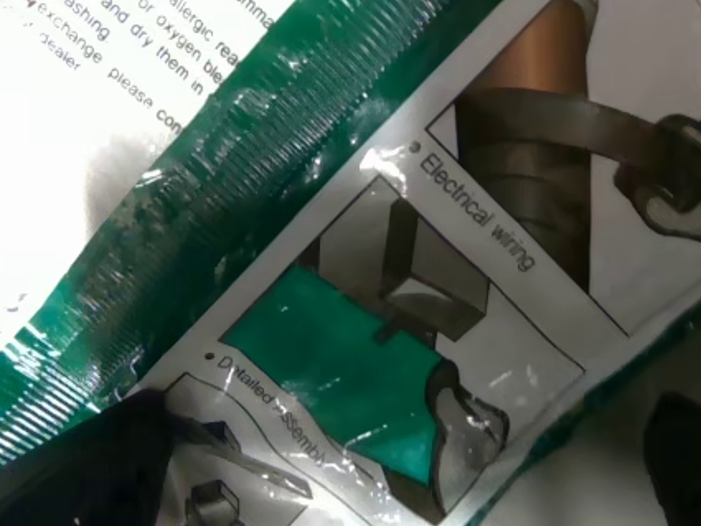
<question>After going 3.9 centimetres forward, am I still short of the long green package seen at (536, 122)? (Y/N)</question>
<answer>N</answer>
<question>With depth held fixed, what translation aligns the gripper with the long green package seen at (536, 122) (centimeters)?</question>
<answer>right 2.3 centimetres, up 4.9 centimetres</answer>
